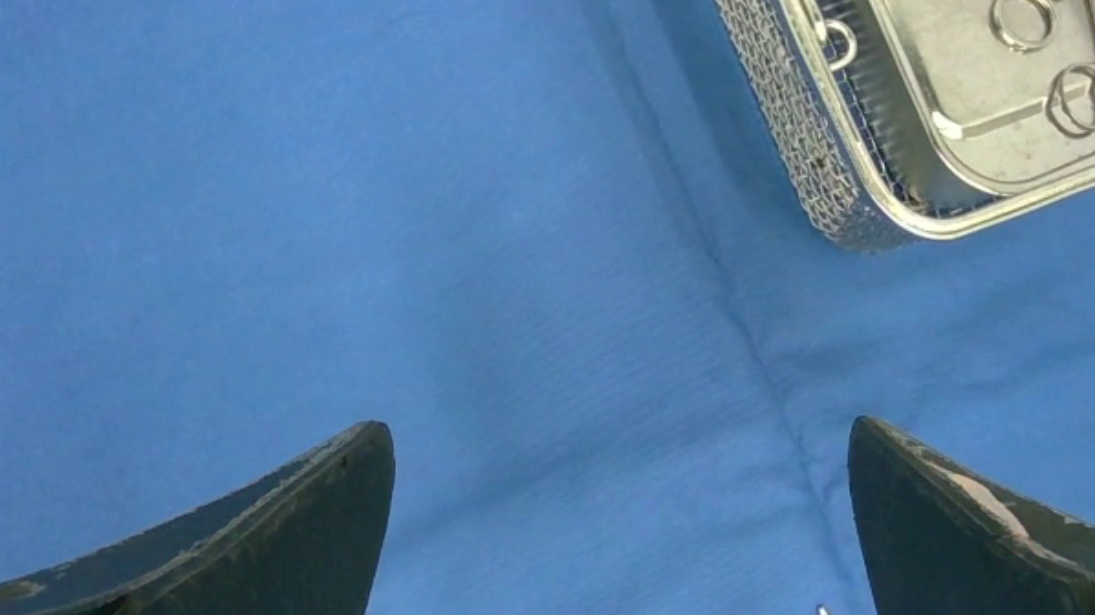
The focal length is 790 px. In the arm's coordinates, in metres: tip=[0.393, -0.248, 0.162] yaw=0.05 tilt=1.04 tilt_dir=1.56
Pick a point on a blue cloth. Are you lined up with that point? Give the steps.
Blue cloth: at (310, 165)
Going straight down, the gripper lands at: (583, 453)
Error right in the image ≈ -0.101 m
Error up in the image ≈ 0.106 m
Image right, in the arm's axes = (cos(yaw), sin(yaw)) = (cos(0.05), sin(0.05)) = (0.999, 0.050)
Image up, in the arm's axes = (-sin(yaw), cos(yaw)) = (-0.050, 0.999)
Move = error right · image right + error up · image up = -0.101 · (0.999, 0.050) + 0.106 · (-0.050, 0.999) = (-0.106, 0.101) m
Target = tip + move = (0.393, -0.248) + (-0.106, 0.101) = (0.287, -0.147) m
Distance to move = √((-0.106)² + 0.101²) = 0.146 m
Lined up (within 0.02 m)? 0.146 ≥ 0.02, so no
